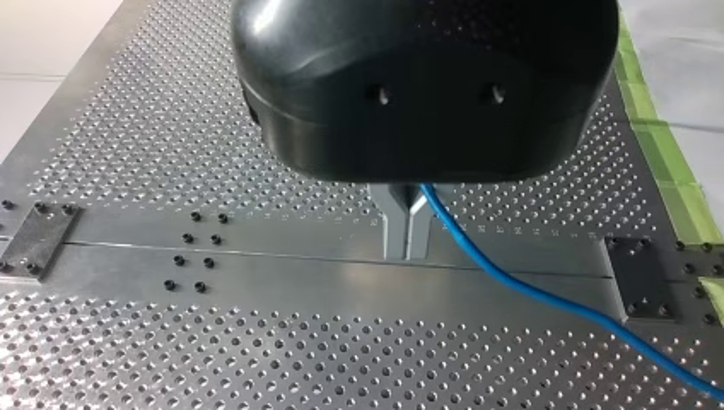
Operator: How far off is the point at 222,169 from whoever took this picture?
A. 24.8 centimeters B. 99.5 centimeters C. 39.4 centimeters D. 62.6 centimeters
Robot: D
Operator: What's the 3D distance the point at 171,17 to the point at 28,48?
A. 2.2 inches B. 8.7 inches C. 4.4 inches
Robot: B
